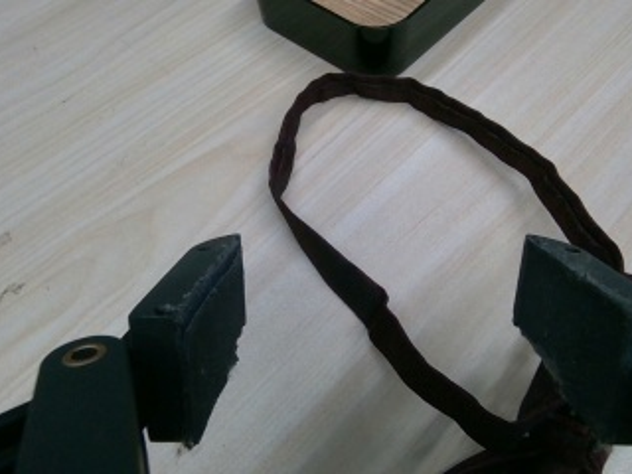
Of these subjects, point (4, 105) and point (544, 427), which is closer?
point (544, 427)

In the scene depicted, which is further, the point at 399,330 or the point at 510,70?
the point at 510,70

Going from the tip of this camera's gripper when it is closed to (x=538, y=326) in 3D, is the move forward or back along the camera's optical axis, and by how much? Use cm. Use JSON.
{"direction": "back", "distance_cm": 2.3}

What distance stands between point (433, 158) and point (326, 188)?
0.161ft

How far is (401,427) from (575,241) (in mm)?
97

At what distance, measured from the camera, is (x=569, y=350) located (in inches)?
3.09

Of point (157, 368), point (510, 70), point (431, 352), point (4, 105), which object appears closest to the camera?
point (157, 368)

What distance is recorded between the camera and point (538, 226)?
16.5 centimetres

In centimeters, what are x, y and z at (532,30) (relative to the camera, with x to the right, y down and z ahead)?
(11.4, -10.9, 21.8)

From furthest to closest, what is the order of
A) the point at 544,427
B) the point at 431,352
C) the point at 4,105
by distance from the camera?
1. the point at 4,105
2. the point at 431,352
3. the point at 544,427

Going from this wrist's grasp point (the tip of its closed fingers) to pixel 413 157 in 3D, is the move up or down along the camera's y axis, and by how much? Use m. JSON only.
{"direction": "up", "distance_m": 0.043}

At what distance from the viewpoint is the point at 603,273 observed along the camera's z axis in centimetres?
7.6

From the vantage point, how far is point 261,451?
0.139 metres

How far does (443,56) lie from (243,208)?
12.9 cm

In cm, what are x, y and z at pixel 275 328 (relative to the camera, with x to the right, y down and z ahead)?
(-1.4, 3.4, 15.8)

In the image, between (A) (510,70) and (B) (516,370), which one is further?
(A) (510,70)

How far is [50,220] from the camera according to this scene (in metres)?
0.193

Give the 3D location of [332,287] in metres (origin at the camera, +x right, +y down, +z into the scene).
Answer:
(0.007, 0.019, 0.162)

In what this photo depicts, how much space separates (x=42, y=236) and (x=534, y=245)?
191mm

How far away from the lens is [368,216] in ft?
0.577

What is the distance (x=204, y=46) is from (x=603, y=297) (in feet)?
0.756

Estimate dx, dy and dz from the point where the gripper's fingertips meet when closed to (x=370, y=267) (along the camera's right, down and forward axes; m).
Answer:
(0.004, 0.004, 0.052)

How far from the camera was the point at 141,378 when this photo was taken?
7.1cm

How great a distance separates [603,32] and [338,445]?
0.236 metres

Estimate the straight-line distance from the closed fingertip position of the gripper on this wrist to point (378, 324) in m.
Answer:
0.047

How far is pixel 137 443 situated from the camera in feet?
0.170

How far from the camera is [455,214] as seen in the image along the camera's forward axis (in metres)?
0.172
